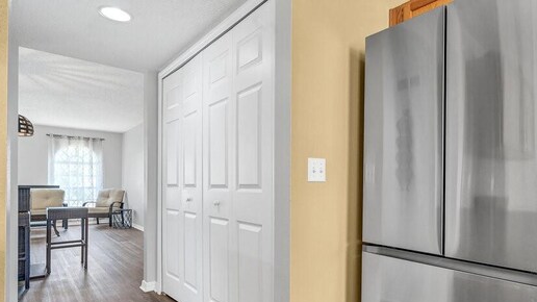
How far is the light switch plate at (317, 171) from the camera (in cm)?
156.6
